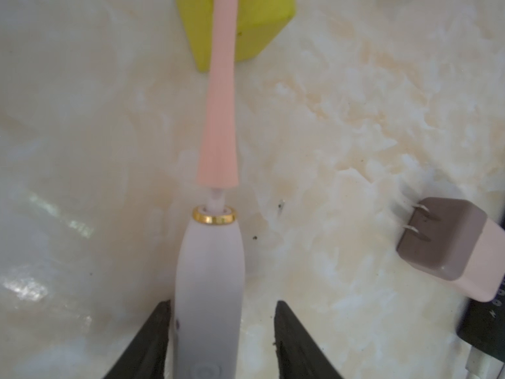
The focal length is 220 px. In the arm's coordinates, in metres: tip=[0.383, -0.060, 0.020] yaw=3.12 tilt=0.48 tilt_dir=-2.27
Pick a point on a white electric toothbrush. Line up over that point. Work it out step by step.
White electric toothbrush: pixel (203, 369)
Spot straight below the gripper: (223, 315)
Gap right in the picture ≈ -0.013 m
Gap up in the picture ≈ -0.004 m
Picture right, in the arm's axes = (cos(yaw), sin(yaw)) = (cos(3.12), sin(3.12)) = (-1.000, 0.022)
Picture up, in the arm's axes = (-sin(yaw), cos(yaw)) = (-0.022, -1.000)
Move = gap right × picture right + gap up × picture up = -0.013 × (-1.000, 0.022) + (-0.004) × (-0.022, -1.000) = (0.013, 0.004) m
Target = tip + move = (0.383, -0.060) + (0.013, 0.004) = (0.396, -0.056) m
Length of the move = √(0.013² + 0.004²) = 0.014 m
Lined up already (within 0.02 m)? 0.014 < 0.02, so yes
